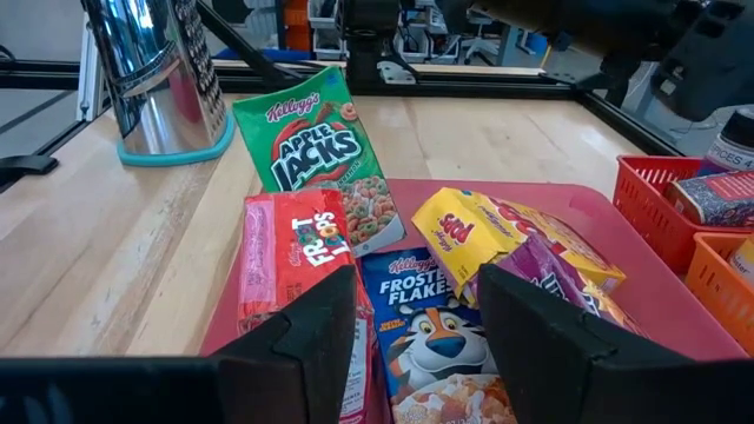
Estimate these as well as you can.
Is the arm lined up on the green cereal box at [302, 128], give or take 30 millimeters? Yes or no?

no

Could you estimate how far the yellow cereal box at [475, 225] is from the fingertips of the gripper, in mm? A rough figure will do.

around 114 millimeters

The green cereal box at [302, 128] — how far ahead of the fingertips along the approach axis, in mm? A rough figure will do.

around 146 millimeters

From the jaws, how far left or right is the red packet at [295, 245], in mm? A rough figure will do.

41 millimeters left

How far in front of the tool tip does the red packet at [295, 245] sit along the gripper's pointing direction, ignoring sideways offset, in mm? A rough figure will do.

around 30 millimeters

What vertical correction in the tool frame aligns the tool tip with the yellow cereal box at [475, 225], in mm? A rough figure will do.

25 millimeters down

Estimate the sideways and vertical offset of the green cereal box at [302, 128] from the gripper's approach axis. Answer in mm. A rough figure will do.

59 millimeters left, then 22 millimeters up

